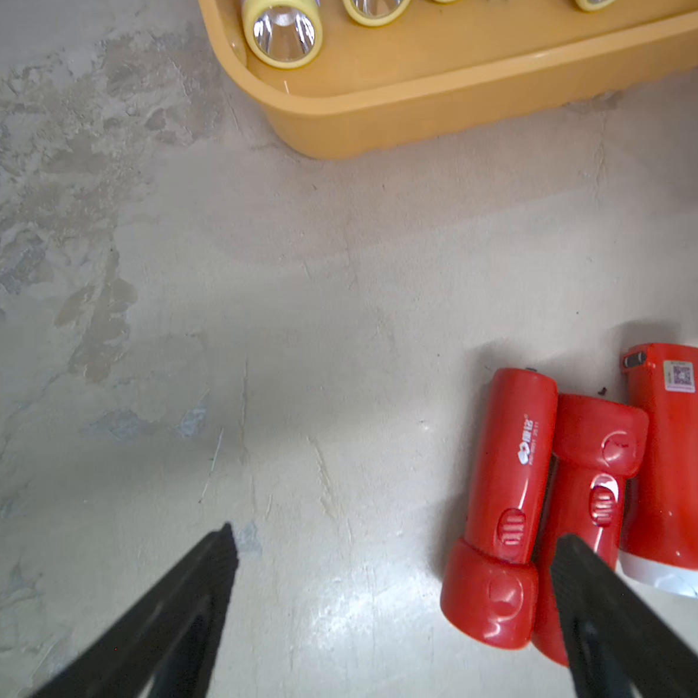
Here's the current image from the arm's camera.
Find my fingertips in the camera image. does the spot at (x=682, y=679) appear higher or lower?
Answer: In the camera image, the spot at (x=682, y=679) appears lower than the fingertips.
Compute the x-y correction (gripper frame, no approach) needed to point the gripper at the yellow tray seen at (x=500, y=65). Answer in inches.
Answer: The sideways and vertical offset from the gripper's axis to the yellow tray seen at (x=500, y=65) is 1.8 in to the right and 4.3 in up.
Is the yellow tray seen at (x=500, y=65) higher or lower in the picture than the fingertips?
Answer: The yellow tray seen at (x=500, y=65) is higher in the picture.
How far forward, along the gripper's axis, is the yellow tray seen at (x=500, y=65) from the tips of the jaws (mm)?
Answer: Roughly 151 mm.
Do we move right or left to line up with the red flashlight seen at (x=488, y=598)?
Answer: Right, I think.
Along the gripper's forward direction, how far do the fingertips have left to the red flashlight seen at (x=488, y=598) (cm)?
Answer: About 4.8 cm along the axis.
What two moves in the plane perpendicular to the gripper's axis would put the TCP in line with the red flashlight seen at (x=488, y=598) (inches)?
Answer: The gripper should go 1.6 in to the right and 3.7 in down.
